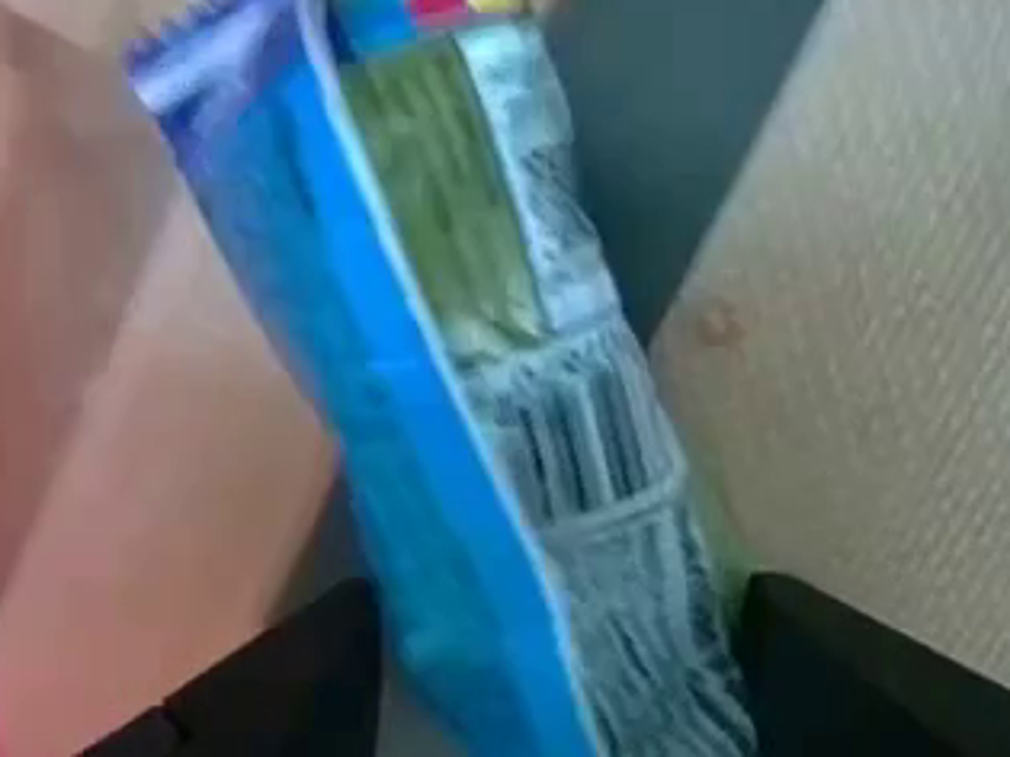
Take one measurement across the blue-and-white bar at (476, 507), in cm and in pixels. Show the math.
Physical size ≈ 3.0 cm
Opposite edges: (368, 556), (669, 420)
Apparent size = sqrt((669 - 368)^2 + (556 - 420)^2) = 330 px
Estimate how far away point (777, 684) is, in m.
0.095
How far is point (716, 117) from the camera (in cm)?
10.3
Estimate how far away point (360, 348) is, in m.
0.085
